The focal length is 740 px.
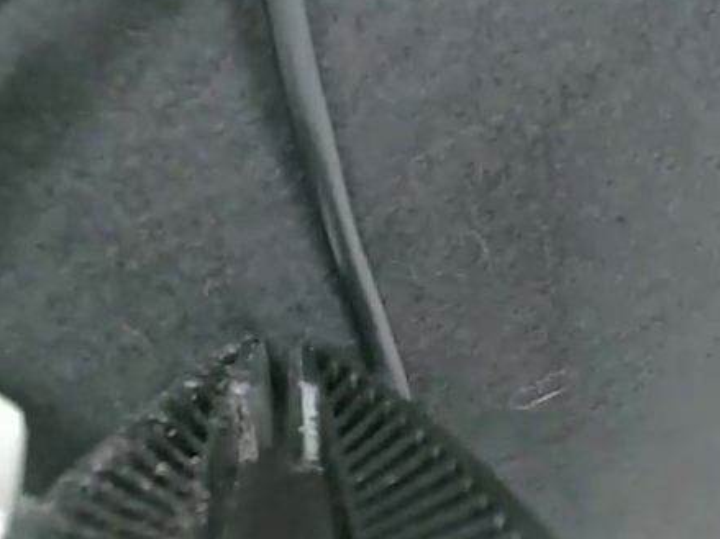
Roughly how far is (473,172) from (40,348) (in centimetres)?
6.5

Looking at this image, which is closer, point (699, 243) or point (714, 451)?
point (699, 243)

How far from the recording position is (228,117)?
0.095 metres

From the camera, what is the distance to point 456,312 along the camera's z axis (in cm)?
11.8

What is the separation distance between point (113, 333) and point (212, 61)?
3.9 cm

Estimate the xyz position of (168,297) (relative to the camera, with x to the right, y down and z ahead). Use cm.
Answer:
(-2.7, 0.4, 10.2)

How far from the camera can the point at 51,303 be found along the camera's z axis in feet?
0.318

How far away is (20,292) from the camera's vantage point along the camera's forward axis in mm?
95

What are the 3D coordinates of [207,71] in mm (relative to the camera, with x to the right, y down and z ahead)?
(-19, -25, 92)

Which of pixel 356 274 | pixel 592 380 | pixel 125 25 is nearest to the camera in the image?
pixel 125 25

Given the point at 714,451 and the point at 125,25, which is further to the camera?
the point at 714,451

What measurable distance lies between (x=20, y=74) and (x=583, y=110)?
0.077 m

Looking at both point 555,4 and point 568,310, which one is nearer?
point 555,4

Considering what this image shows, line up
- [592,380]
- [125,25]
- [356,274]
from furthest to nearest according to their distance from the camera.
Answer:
[592,380] > [356,274] > [125,25]

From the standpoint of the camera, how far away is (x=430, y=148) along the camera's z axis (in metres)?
0.106

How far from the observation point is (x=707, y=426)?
0.482ft

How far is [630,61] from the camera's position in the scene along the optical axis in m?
0.111

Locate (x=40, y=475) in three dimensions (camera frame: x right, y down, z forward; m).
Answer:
(-0.045, 0.029, 0.105)

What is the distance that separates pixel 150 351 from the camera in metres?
0.104

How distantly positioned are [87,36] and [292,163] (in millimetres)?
30

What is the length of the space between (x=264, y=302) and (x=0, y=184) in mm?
38

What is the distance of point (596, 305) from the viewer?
127mm
